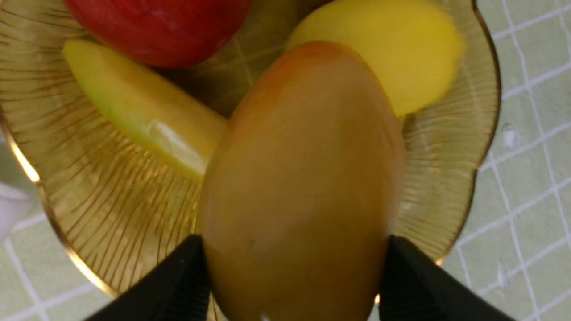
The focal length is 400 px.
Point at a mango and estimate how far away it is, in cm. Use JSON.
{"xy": [307, 178], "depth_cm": 9.6}
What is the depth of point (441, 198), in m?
0.230
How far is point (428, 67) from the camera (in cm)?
19.8
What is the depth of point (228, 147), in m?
0.104
